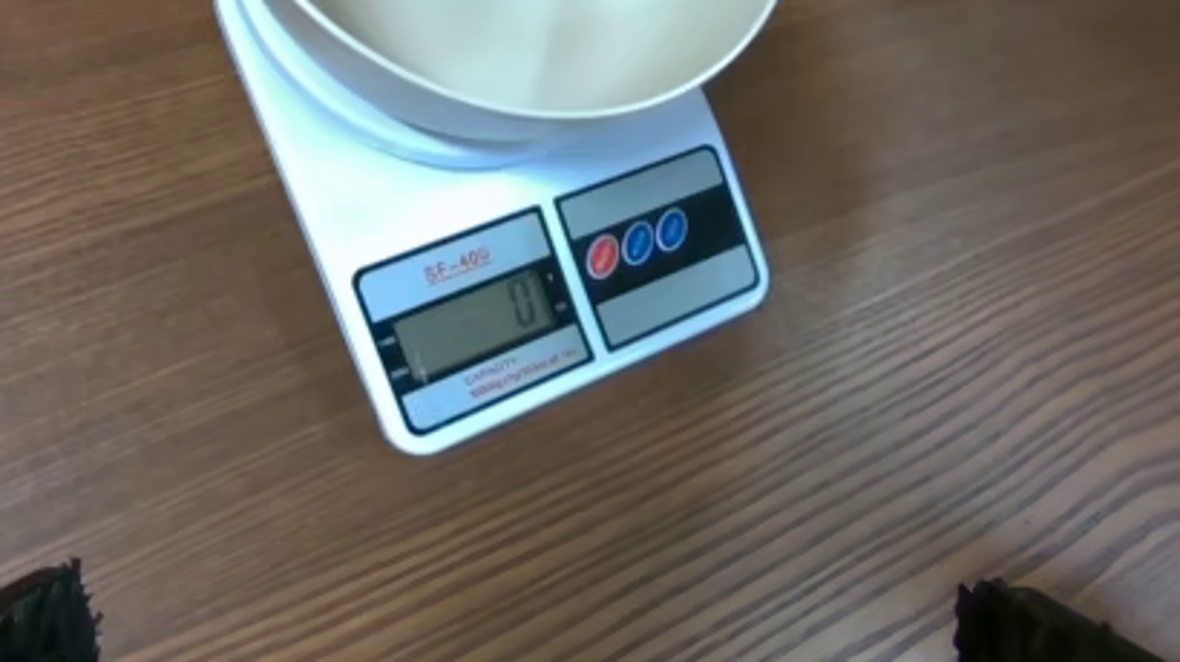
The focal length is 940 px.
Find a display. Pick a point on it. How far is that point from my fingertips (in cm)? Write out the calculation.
Where the fingertips would meet: at (539, 626), depth ~ 9.5 cm
Display: at (447, 335), depth ~ 29.7 cm
Forward = object depth - fingertip depth = 29.7 - 9.5 = 20.2 cm
Right of the fingertips ~ -3.1 cm
Down from the fingertips ~ -2.1 cm
Total distance = sqrt(forward**2 + right**2 + down**2) = sqrt(20.2**2 + (-3.1)**2 + (-2.1)**2) = 20.5 cm
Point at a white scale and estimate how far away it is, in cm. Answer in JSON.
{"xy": [525, 266], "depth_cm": 30.8}
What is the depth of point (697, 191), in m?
0.34
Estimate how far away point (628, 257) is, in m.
0.32
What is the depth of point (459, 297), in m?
0.30
